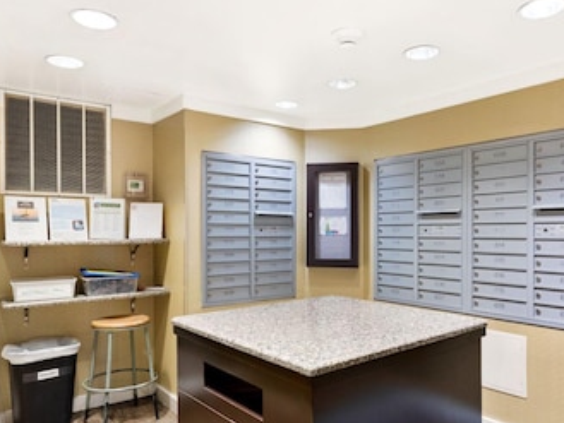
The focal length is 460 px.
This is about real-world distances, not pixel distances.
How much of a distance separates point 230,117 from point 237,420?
2489mm

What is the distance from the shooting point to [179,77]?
10.3ft

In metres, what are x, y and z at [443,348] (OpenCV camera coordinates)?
(0.69, 0.58, 1.86)

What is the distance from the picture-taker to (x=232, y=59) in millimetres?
2791

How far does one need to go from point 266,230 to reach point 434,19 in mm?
2129

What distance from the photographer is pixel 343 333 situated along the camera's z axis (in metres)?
1.82

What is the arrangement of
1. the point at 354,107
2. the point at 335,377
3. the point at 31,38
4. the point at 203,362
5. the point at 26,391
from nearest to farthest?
1. the point at 335,377
2. the point at 203,362
3. the point at 31,38
4. the point at 26,391
5. the point at 354,107

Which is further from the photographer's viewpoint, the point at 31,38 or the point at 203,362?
the point at 31,38

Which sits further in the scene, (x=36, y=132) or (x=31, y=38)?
(x=36, y=132)

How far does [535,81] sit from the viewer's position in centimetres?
278

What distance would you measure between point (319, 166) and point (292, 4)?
78.1 inches

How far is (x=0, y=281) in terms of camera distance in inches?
132

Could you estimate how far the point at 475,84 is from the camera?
10.2 ft

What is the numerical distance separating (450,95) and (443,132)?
267 mm

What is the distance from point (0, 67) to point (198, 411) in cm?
244

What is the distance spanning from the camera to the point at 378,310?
233 centimetres

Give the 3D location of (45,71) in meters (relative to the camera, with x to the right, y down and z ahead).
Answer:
(-1.47, -0.87, 3.08)

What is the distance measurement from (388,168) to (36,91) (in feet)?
8.76

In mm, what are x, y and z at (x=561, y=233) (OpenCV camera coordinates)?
(1679, 135, 2616)

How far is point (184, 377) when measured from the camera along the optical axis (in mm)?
2121

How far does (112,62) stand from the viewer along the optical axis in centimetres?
292

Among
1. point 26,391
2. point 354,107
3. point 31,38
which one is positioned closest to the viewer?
point 31,38
